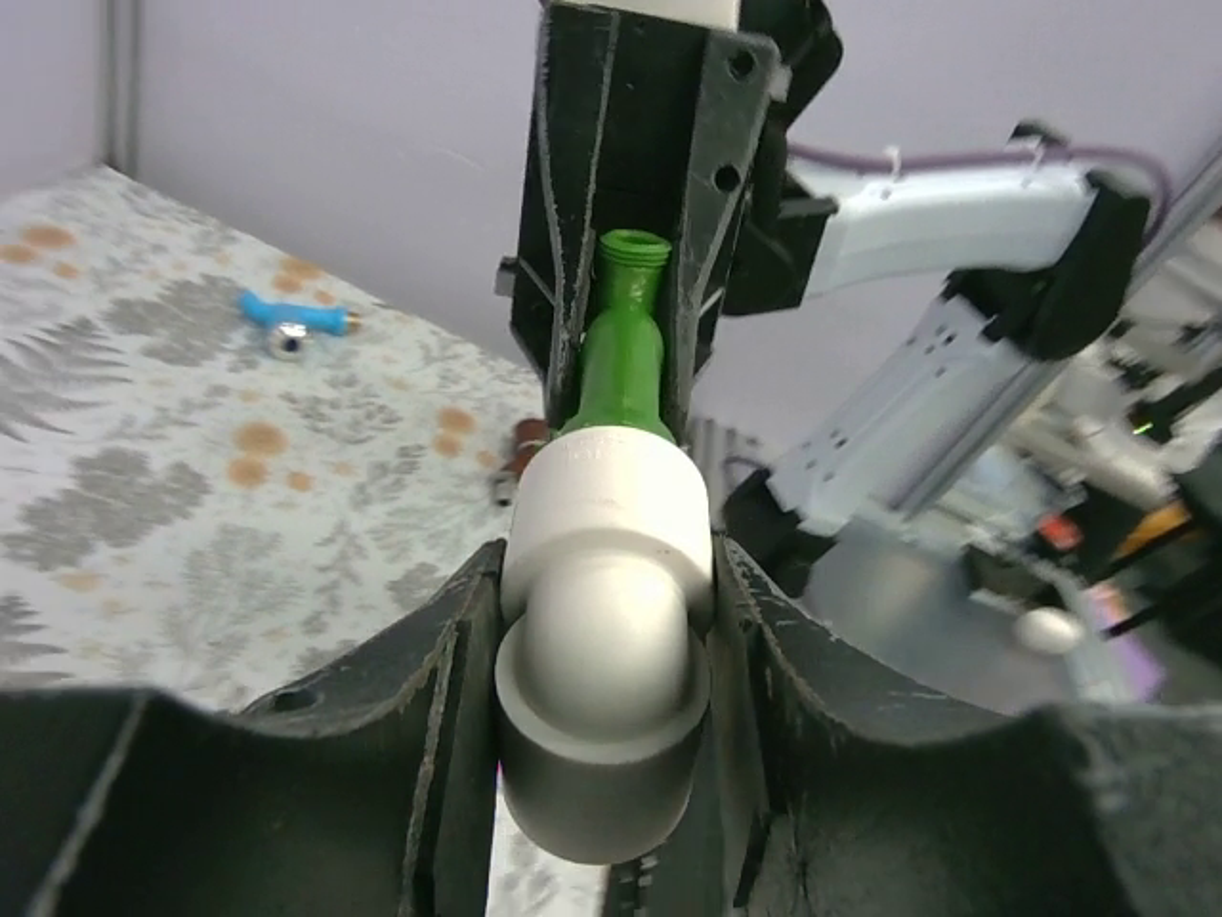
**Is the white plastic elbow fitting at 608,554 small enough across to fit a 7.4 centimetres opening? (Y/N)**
Y

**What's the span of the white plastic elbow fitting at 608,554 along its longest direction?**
approx. 7.1 centimetres

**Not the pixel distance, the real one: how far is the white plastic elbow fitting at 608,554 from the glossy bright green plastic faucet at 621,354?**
approx. 7.4 centimetres

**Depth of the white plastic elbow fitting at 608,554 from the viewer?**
approx. 11.6 centimetres

